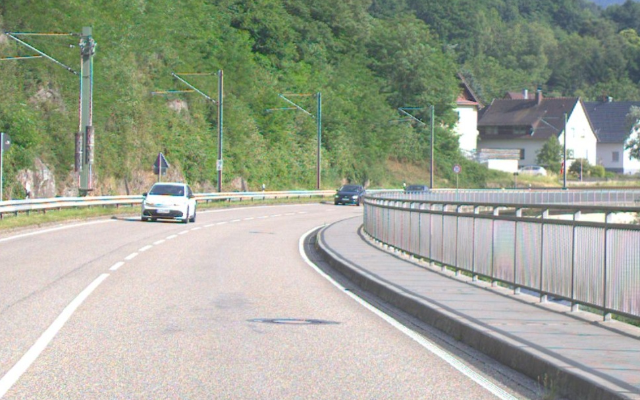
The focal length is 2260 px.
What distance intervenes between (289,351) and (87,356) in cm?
206

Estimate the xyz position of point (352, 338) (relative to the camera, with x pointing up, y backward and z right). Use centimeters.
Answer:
(-140, -2310, 33)

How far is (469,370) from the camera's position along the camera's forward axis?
19.2 m

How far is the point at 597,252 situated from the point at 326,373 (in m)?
7.52

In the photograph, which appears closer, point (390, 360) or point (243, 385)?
point (243, 385)

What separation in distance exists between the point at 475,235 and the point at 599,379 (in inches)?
823

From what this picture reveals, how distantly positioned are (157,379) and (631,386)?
12.9 ft

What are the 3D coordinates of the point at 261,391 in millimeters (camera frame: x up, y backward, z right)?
(-1414, -16727, -438)

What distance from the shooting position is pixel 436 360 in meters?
20.2

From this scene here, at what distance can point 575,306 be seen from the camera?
2664 cm

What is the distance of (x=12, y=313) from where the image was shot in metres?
26.0

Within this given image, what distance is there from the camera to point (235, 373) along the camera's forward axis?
18469mm

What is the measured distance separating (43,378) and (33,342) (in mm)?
3954

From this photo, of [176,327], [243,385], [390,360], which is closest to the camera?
[243,385]

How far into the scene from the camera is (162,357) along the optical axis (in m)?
20.0

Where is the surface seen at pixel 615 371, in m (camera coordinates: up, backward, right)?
(-1.29, -17.13, 2.24)

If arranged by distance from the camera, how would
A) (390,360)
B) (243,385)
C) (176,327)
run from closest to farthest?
(243,385)
(390,360)
(176,327)

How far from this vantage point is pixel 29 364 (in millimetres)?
18909

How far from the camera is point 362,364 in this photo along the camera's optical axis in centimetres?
1978

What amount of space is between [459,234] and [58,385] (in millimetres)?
23403

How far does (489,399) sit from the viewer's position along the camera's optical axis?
16.6 m
